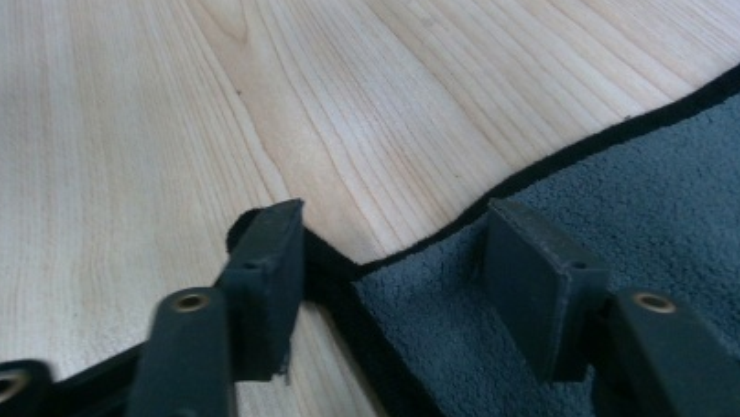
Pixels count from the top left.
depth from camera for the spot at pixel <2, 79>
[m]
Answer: 0.158 m.
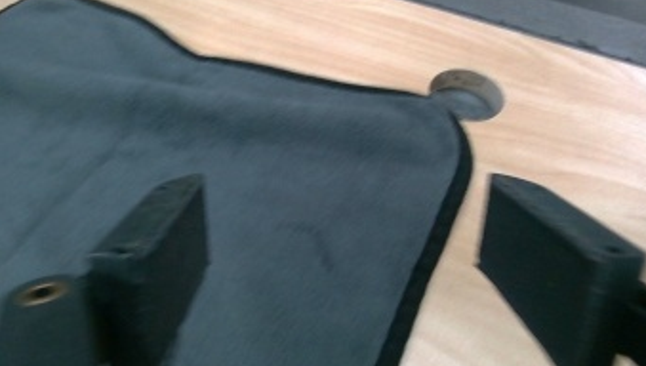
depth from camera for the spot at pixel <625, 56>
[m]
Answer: 1.181 m.
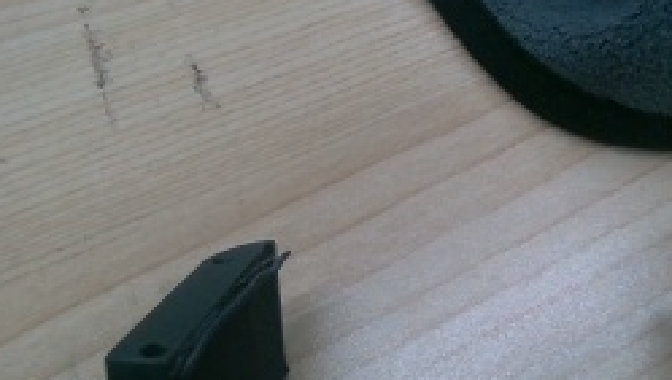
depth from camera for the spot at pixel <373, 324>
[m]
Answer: 0.108 m.
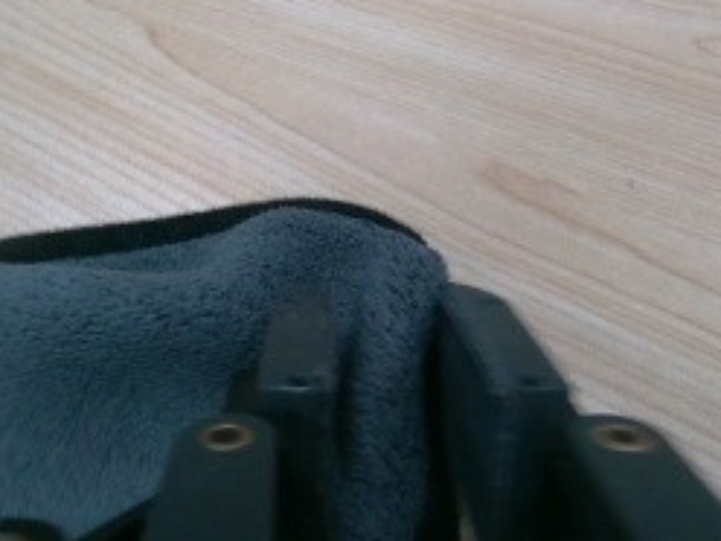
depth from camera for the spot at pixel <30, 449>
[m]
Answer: 0.090 m.
